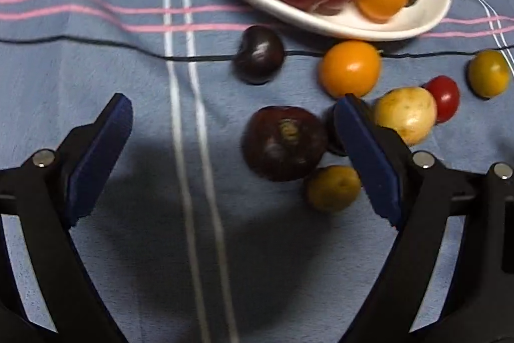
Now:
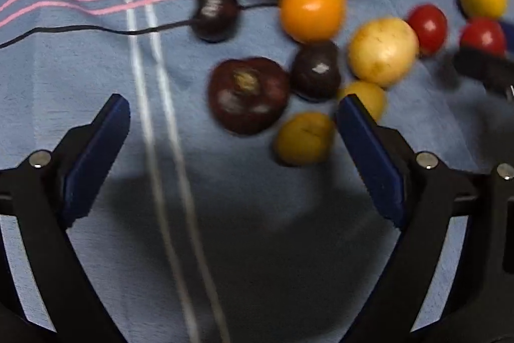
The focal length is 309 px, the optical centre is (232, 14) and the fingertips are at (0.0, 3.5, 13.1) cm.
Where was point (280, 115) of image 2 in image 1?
[315, 166]
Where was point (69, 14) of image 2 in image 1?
[102, 26]
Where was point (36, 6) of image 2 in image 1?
[65, 9]
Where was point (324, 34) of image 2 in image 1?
[359, 94]
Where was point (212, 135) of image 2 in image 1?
[244, 175]
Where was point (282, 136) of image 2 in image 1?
[315, 187]
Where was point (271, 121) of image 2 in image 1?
[306, 171]
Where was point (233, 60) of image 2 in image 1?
[274, 107]
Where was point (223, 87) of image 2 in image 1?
[268, 135]
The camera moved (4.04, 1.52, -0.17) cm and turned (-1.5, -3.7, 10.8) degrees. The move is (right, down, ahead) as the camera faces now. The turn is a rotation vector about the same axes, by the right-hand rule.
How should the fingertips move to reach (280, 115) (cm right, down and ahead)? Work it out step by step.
Same point in image 1: (315, 166)
Lens distortion: too large to triangulate
Depth by eye ≈ 13.5 cm
Right of the camera ≈ 2.2 cm
Down from the camera ≈ 4.7 cm
From the fingertips = (right, down, depth) − fingertips = (2.2, 4.7, 13.5) − (0.0, 3.5, 13.1) = (2.2, 1.2, 0.4) cm
Would the fingertips close on that exact spot? maybe
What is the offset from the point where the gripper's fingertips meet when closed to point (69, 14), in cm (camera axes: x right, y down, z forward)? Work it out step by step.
Same point in image 1: (102, 26)
Lens distortion: too large to triangulate
Depth by eye ≈ 17.7 cm
Right of the camera ≈ -10.3 cm
Down from the camera ≈ 0.0 cm
From the fingertips = (right, down, depth) − fingertips = (-10.3, 0.0, 17.7) − (0.0, 3.5, 13.1) = (-10.3, -3.5, 4.6) cm
Would the fingertips close on that exact spot? no
